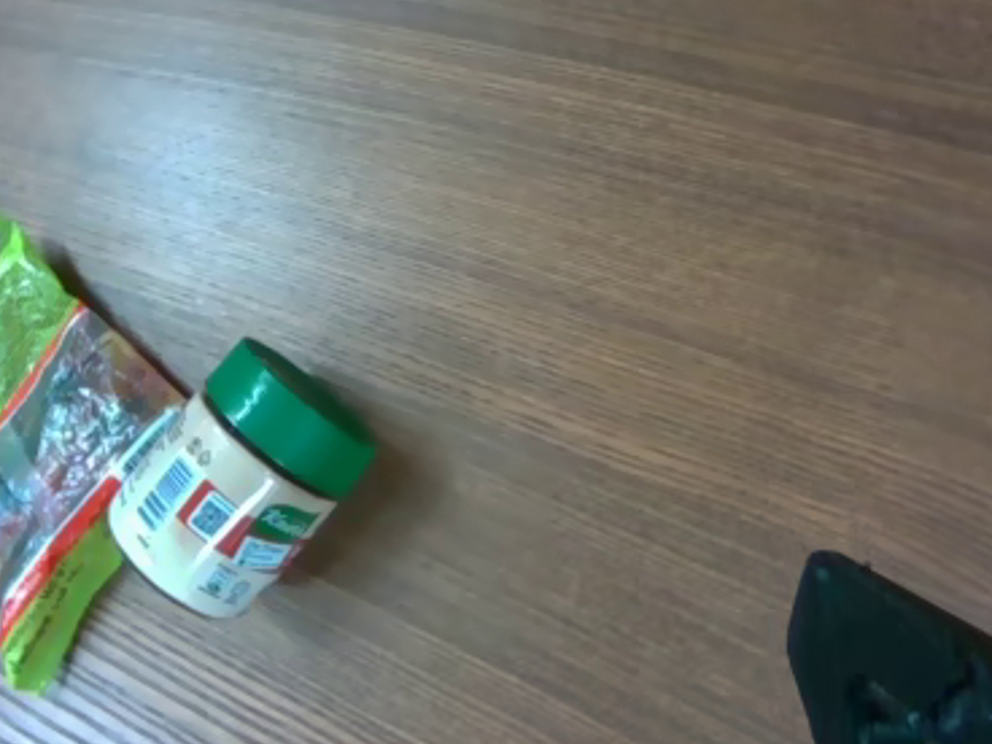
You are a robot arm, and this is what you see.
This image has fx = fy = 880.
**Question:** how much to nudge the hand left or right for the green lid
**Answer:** From here, 0.028 metres left.

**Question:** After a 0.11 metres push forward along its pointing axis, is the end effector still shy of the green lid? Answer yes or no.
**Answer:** yes

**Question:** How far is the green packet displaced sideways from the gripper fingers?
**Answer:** Around 0.161 metres left.

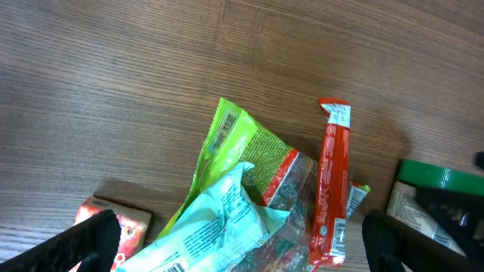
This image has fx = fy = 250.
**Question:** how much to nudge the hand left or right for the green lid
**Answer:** From here, 0.165 metres right.

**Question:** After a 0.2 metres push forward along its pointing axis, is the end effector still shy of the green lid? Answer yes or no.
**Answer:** no

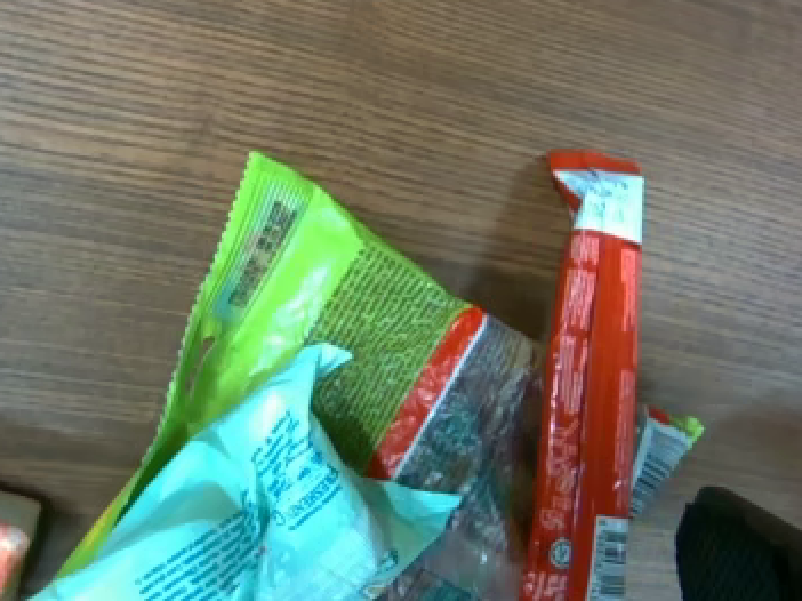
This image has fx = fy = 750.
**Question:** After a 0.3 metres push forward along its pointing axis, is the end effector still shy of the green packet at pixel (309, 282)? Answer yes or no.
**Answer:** no

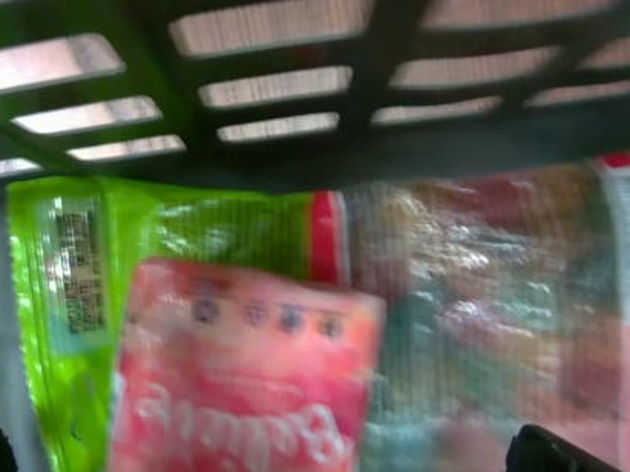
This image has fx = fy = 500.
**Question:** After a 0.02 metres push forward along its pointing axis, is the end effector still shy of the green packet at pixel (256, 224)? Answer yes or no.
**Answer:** yes

